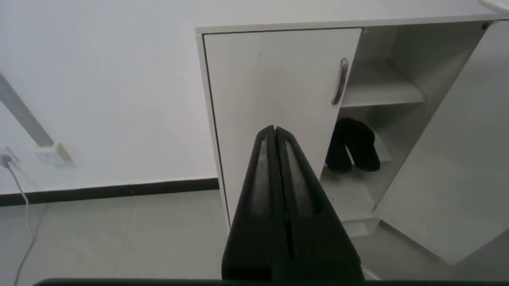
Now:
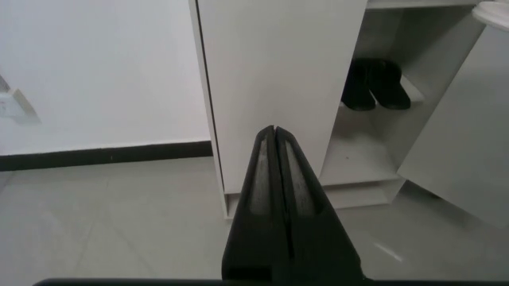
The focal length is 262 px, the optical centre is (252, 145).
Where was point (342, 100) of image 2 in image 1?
[326, 162]
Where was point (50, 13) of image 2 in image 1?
[92, 91]
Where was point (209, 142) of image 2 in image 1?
[216, 178]
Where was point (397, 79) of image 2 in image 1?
[371, 143]
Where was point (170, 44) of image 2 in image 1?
[187, 110]
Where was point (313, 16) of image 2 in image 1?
[300, 127]
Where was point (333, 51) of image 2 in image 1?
[315, 145]
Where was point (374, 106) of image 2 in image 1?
[350, 167]
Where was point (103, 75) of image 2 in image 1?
[130, 132]
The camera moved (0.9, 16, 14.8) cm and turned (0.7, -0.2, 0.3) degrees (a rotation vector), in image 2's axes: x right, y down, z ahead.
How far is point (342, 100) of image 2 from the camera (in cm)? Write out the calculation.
Match in image 1: (326, 162)
Lens distortion: small
With the camera's turn undone = (326, 162) rotated by (-0.7, 0.2, -0.3) degrees = (327, 165)
Parallax in y = 165 - 100 = 65 px
Pixels from centre = 165 - 145 = 20 px
Depth = (focal length * move down - pixels from centre * move ahead) / parallax = (262 * 16 - 20 * 14.8) / 65 = (4192 - 296) / 65 = 3896 / 65 = 59.9 cm
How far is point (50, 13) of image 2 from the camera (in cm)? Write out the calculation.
Match in image 1: (92, 91)
Lens distortion: small
With the camera's turn undone = (92, 91) rotated by (-0.7, 0.2, -0.3) degrees = (93, 95)
Parallax in y = 95 - 13 = 82 px
Pixels from centre = 95 - 145 = -50 px
Depth = (focal length * move down - pixels from centre * move ahead) / parallax = (262 * 16 - (-50) * 14.8) / 82 = (4192 - (-740)) / 82 = 4932 / 82 = 60.1 cm
